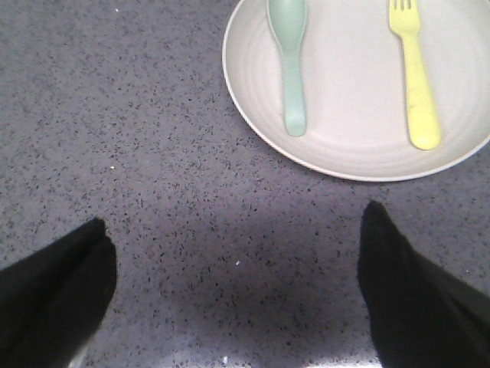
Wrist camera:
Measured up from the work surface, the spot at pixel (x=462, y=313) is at 20 centimeters.
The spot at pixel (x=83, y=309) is 19 centimeters above the work surface.
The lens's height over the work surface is 27 centimeters.
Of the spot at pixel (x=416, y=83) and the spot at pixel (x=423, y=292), the spot at pixel (x=423, y=292) is higher.
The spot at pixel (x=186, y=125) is 0 centimeters above the work surface.
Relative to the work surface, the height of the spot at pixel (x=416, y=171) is 2 centimeters.
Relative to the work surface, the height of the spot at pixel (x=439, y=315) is 19 centimeters.
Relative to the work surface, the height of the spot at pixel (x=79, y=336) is 19 centimeters.
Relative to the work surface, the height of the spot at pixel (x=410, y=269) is 19 centimeters.
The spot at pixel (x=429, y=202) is 0 centimeters above the work surface.
